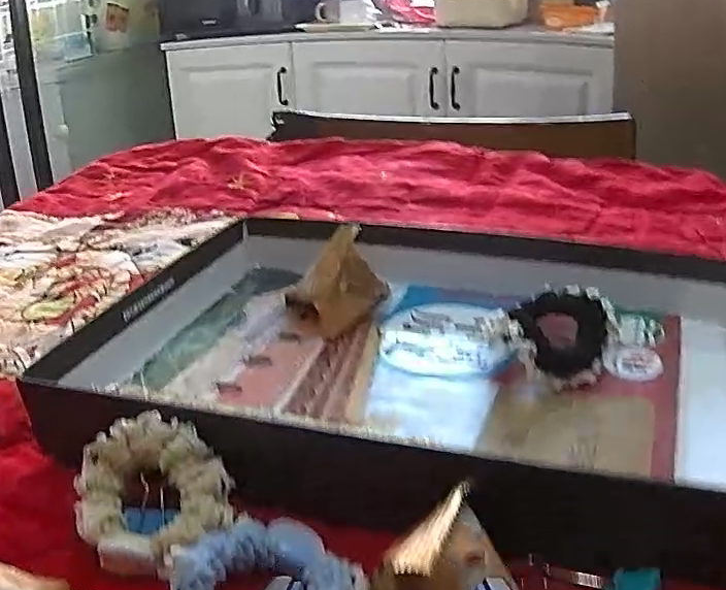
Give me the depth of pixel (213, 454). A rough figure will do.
11 in
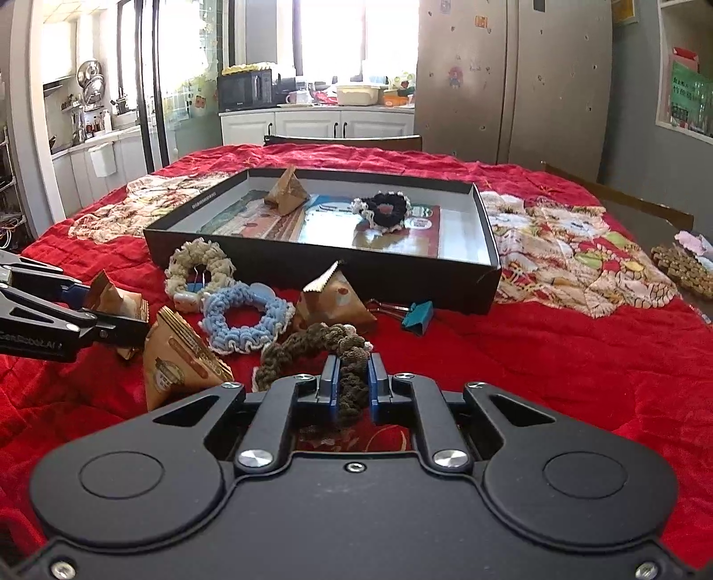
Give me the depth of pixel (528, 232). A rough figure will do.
14 in
